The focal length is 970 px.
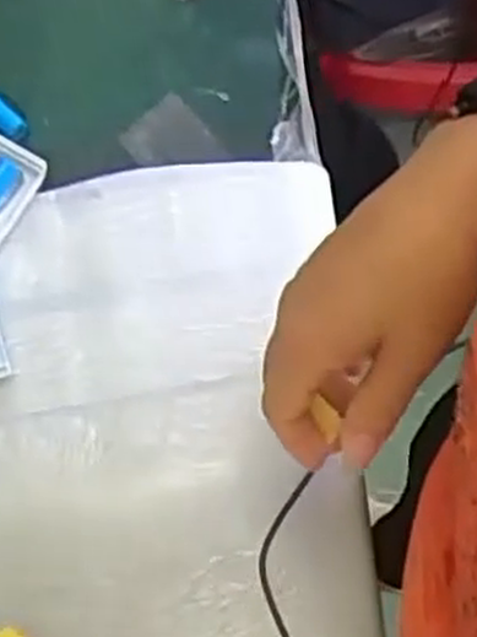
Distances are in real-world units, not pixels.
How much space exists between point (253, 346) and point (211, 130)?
13.7 cm

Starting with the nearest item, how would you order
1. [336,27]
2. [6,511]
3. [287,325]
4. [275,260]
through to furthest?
[287,325]
[6,511]
[275,260]
[336,27]

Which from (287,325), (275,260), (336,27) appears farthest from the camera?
(336,27)

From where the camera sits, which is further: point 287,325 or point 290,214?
point 290,214

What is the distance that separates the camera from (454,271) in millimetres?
359

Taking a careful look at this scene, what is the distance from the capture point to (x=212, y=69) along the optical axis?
1.916ft

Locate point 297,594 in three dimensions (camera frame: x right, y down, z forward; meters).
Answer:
(0.030, 0.143, 0.492)

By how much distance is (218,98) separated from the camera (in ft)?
1.915

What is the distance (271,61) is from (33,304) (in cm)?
20.0

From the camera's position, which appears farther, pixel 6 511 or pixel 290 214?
pixel 290 214

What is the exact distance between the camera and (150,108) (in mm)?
585

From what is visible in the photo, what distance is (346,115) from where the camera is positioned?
1.181m

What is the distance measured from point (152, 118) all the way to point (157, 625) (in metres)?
0.290

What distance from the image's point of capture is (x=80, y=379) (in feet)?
1.745

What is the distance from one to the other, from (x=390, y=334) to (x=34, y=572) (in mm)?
241

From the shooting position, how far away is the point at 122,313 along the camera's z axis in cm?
54.3

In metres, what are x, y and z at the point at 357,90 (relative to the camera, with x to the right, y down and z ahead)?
(0.146, -0.278, 1.224)

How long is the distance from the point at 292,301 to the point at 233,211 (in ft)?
0.542

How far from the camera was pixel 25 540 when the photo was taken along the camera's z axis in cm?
49.7

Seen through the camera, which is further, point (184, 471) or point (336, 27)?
point (336, 27)

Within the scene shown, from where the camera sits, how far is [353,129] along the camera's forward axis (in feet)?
3.936

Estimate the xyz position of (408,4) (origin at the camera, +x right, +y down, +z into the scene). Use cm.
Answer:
(14.9, -27.2, 87.9)

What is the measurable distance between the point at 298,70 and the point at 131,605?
1.066 ft
